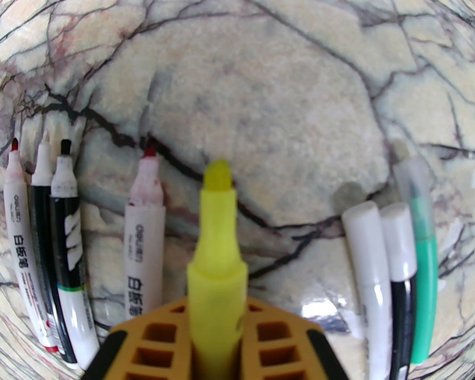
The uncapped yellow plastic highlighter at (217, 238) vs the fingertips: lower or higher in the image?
Higher
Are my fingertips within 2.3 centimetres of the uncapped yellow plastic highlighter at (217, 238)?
Nope
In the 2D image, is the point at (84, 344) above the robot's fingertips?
Nope
